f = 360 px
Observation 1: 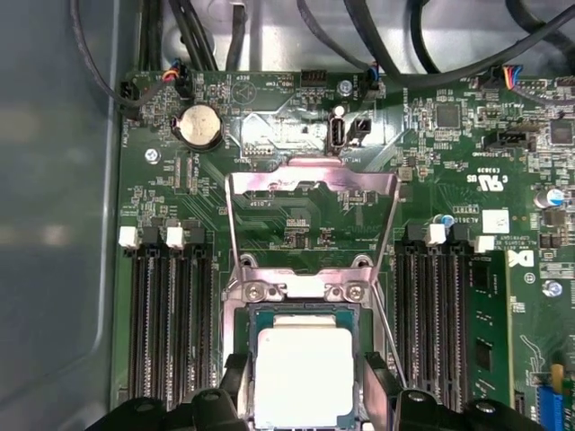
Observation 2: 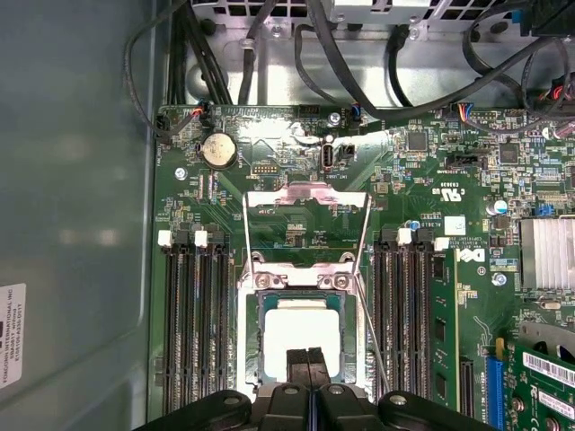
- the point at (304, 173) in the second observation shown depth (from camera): 22.0 cm
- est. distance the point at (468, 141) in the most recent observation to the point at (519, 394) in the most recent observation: 14.6 cm
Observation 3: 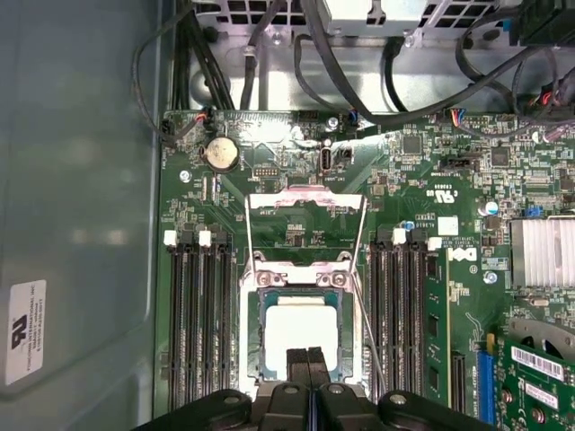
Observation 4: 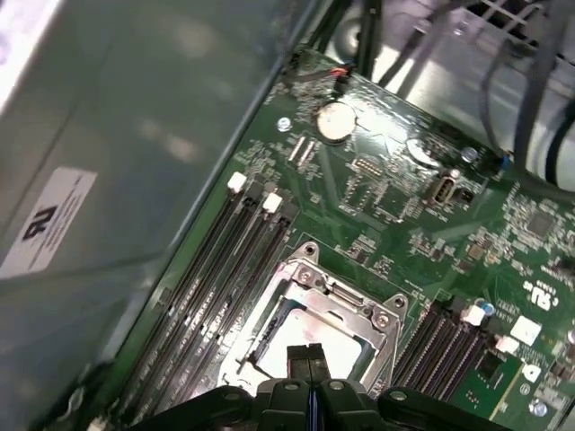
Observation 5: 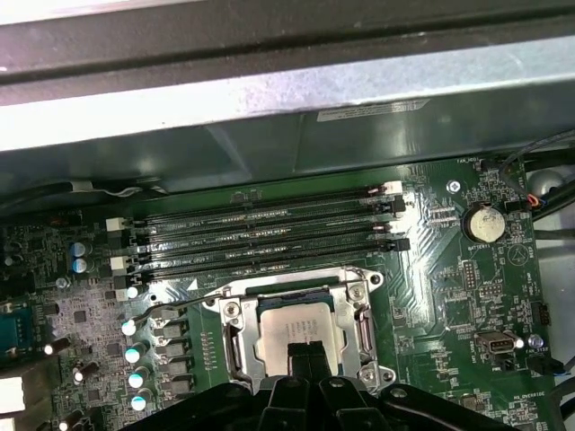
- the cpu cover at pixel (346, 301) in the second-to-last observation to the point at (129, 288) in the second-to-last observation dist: 10.7 cm
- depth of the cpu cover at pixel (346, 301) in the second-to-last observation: 18.7 cm
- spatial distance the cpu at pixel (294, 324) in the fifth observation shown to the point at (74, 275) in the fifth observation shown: 12.7 cm
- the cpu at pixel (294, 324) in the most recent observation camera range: 19.3 cm
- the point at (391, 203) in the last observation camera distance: 18.9 cm
